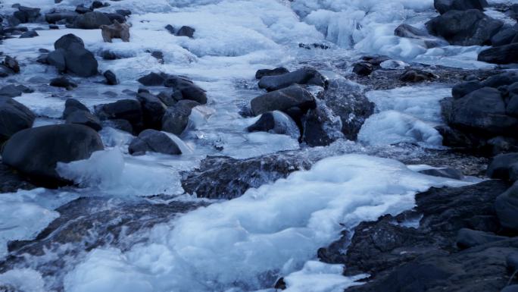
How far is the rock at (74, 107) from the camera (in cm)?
641.0
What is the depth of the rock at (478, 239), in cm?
299.4
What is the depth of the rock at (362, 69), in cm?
886.7
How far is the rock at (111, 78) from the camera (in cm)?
828.1
